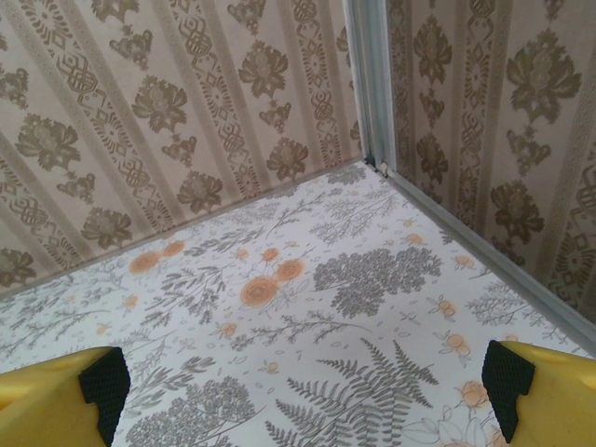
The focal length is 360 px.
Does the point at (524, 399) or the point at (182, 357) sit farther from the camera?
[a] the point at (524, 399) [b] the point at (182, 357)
b
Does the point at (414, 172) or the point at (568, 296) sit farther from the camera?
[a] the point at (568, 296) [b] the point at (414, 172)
b
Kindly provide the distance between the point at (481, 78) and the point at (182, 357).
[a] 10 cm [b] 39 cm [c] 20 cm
b
